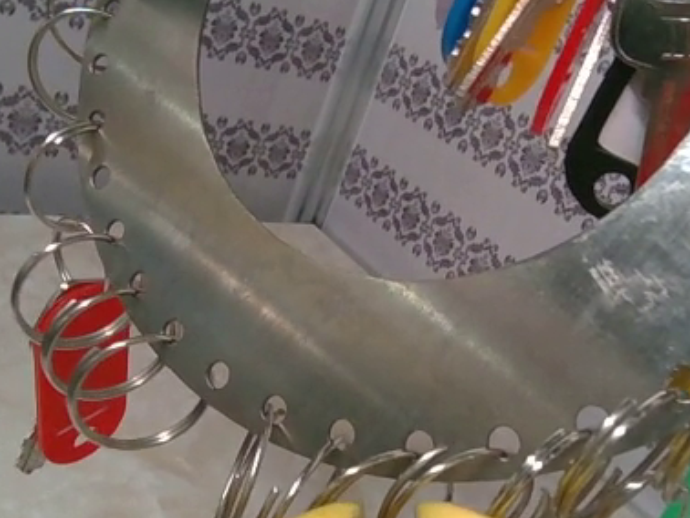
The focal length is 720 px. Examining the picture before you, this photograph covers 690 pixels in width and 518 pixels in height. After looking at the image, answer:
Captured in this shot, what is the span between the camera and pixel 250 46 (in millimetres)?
814

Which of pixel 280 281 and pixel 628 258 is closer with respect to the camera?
pixel 628 258

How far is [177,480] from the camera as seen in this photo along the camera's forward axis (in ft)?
1.511

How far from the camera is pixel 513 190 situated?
0.738 m

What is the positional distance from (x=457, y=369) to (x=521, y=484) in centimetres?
1.7

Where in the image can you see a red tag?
(75, 371)

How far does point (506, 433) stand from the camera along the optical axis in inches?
3.61

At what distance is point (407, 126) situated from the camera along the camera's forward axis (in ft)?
2.800

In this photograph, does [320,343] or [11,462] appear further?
[11,462]

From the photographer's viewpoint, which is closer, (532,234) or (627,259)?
(627,259)

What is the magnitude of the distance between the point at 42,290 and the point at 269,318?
0.539 meters

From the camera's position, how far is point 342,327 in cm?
10.3

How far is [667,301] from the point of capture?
0.085 meters

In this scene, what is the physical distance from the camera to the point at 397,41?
868 mm

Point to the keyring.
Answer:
(355, 316)

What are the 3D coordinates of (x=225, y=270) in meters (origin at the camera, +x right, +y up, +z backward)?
(-0.018, -0.002, -0.114)

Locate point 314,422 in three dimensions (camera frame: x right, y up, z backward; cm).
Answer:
(-0.4, -2.3, -10.3)

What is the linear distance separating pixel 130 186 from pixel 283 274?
3.5cm

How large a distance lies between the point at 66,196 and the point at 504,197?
1.514 ft
